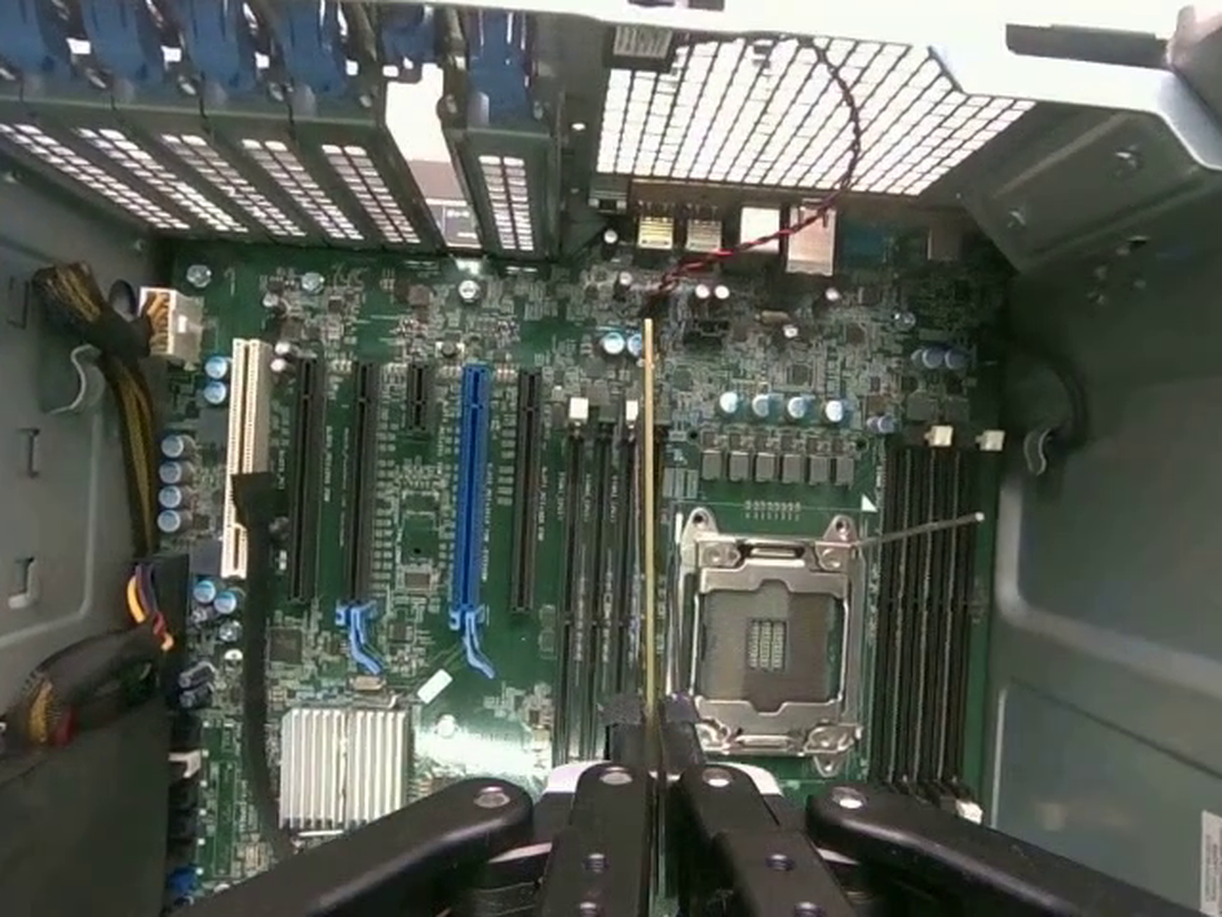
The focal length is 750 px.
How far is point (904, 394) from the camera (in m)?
0.299
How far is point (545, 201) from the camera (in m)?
0.227
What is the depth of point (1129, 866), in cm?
22.8
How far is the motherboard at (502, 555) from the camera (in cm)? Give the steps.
Physical size ≈ 30.9 cm
Endpoints: (191, 566), (989, 538)
Size in pixels = √((989 - 191)² + (566 - 538)²) = 798 px
Distance = focal length × physical size / size in pixels = 750 × 30.9 / 798 = 29.0 cm
